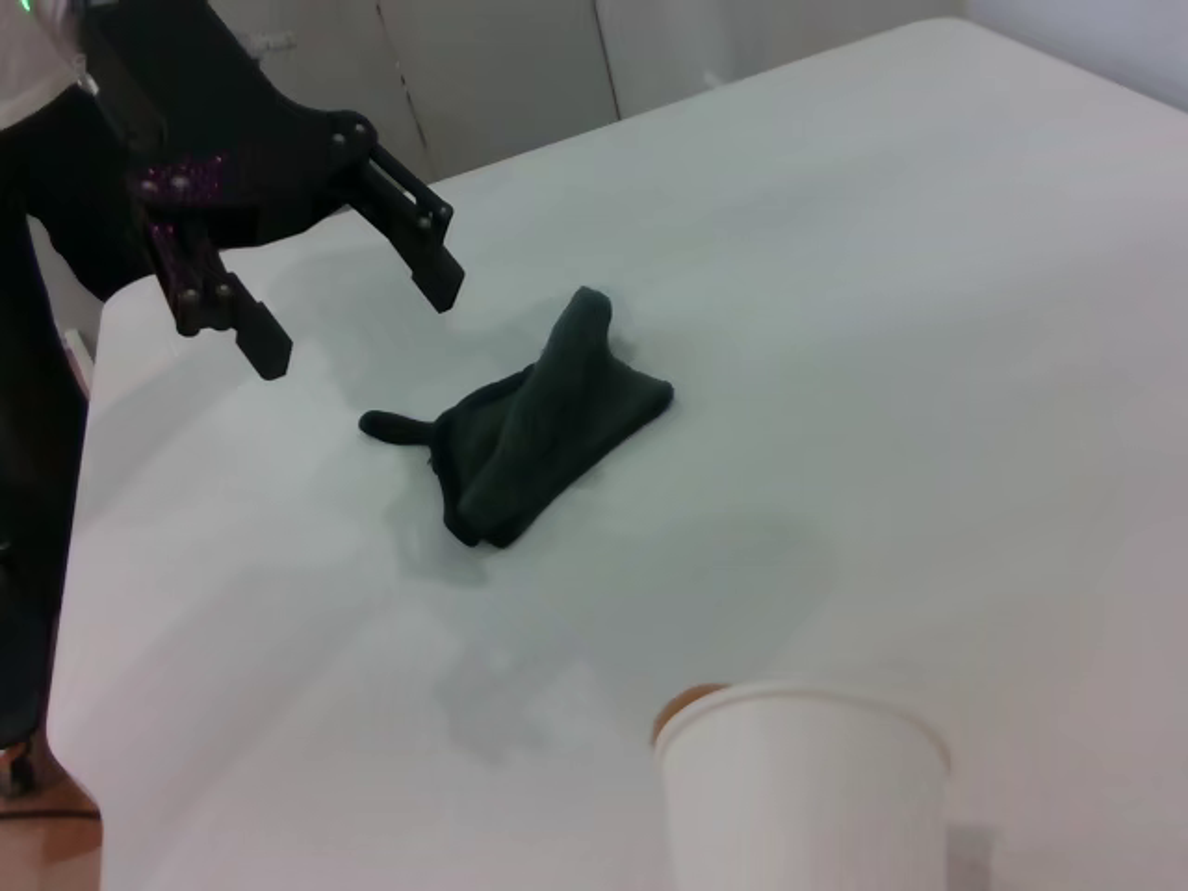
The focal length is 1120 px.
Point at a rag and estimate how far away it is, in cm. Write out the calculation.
Position in the image: (537, 426)
Edges: (439, 478), (607, 332)
Size in pixels = √((607 − 439)² + (478 − 332)²) = 223 px
True size ≈ 9.7 cm
Distance from the camera = focal length × true size / size in pixels = 1120 × 9.7 / 223 = 48.7 cm
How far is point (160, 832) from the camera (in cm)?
36.8
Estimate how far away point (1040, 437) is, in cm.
42.2
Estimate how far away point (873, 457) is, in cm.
43.2
